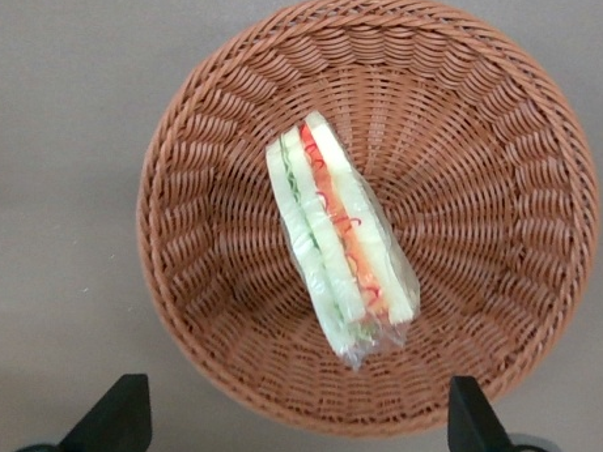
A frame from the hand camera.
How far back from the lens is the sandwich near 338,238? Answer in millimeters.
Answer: 274 millimeters
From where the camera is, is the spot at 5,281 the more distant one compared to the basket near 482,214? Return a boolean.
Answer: true
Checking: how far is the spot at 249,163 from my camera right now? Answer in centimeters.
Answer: 35.9 centimeters
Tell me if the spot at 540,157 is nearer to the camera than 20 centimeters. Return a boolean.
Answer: false
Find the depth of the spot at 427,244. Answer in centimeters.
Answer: 35.9 centimeters
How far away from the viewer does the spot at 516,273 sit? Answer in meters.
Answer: 0.351 meters
